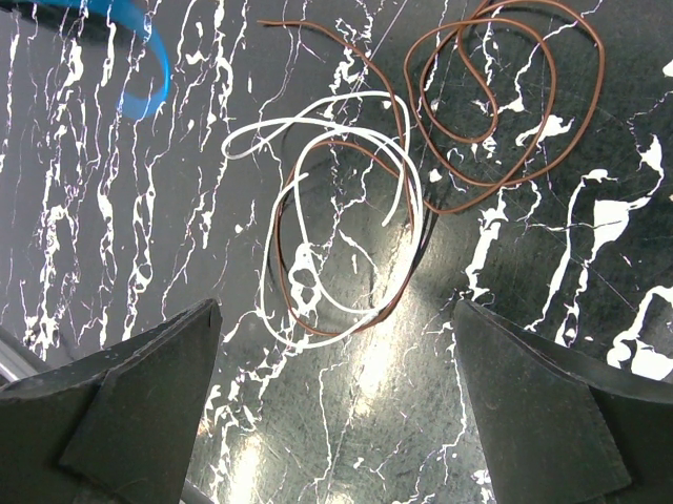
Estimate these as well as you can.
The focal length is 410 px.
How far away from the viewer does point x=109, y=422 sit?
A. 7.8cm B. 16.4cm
A
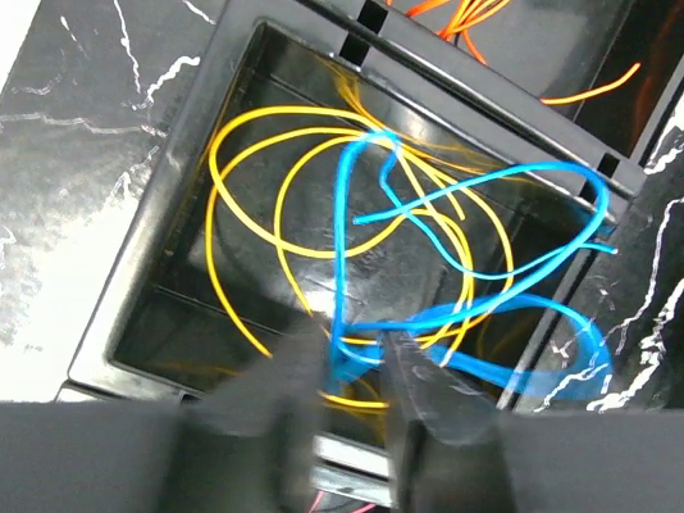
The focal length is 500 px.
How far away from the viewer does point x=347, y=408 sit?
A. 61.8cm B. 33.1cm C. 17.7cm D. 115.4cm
C
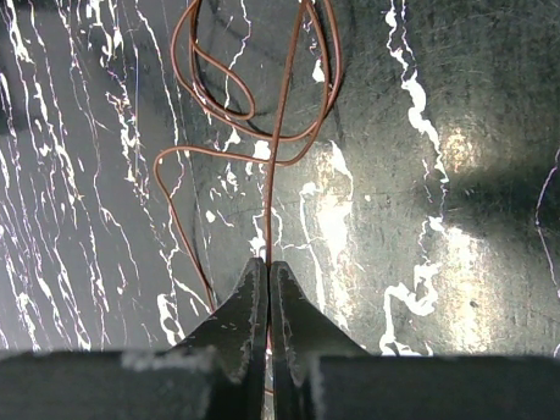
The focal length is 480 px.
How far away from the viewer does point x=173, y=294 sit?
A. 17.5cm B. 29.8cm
B
